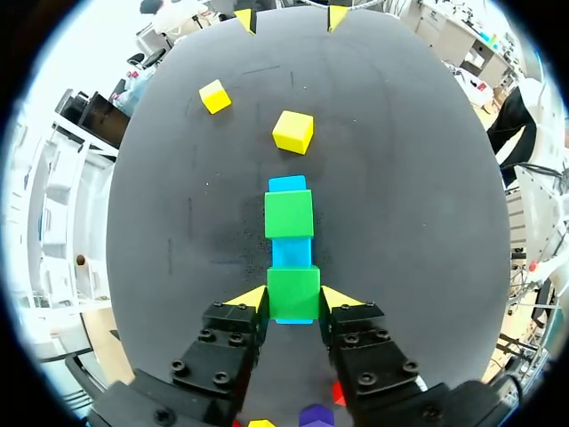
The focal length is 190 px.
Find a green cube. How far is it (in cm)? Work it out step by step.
Pixel: (289, 218)
Edges: (265, 214), (312, 213)
Apparent span = sqrt((312 - 265)^2 + (214 - 213)^2) = 47 px
Physical span ≈ 3.0 cm
Distance = focal length * physical span / apparent span = 190 * 3.0 / 47 = 12.1 cm
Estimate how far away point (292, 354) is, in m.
0.15
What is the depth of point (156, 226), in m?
0.19
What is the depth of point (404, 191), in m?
0.17
